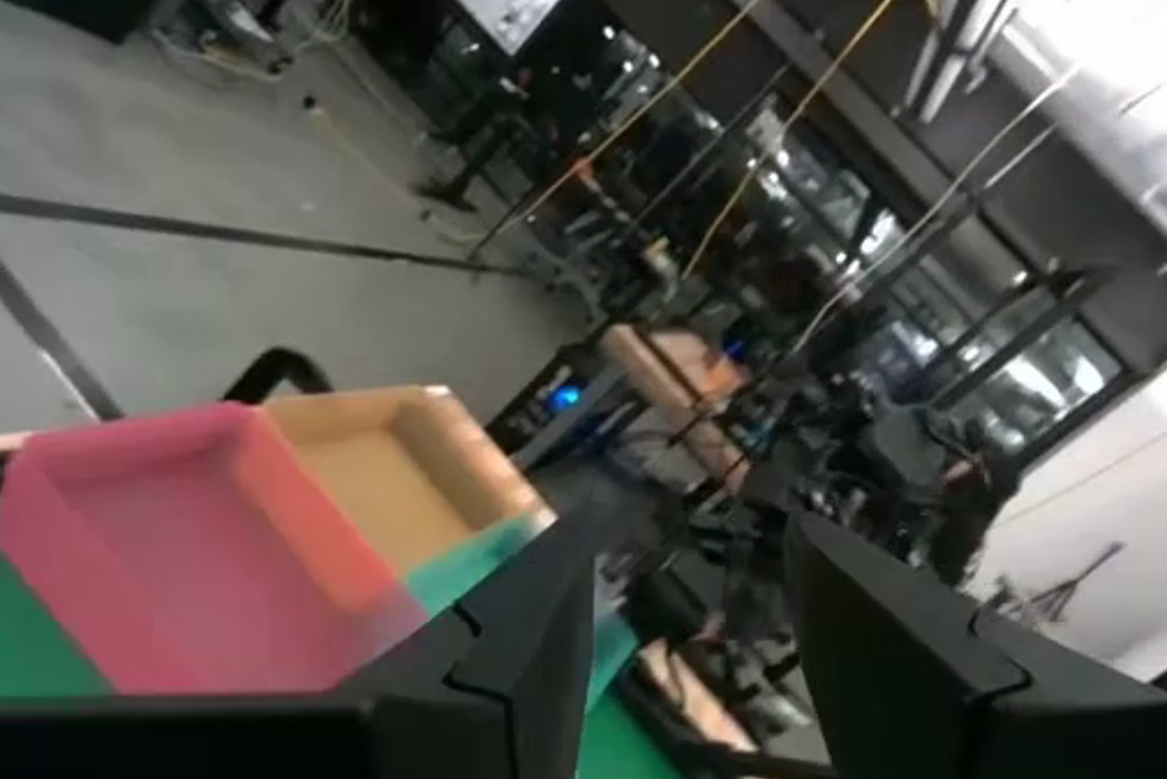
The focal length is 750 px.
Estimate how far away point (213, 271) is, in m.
2.370
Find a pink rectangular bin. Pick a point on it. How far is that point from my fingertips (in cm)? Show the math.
Where the fingertips would meet: pixel (691, 547), depth ≈ 11.0 cm
Pink rectangular bin: pixel (155, 512), depth ≈ 53.6 cm
Forward = object depth - fingertip depth = 53.6 - 11.0 = 42.6 cm
Right of the fingertips ≈ -34.6 cm
Down from the fingertips ≈ 5.0 cm
Straight-line distance = √(forward² + right² + down²) = √(42.6² + (-34.6)² + 5.0²) = 55.1 cm
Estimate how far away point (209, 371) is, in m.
2.035
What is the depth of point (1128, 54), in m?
3.397
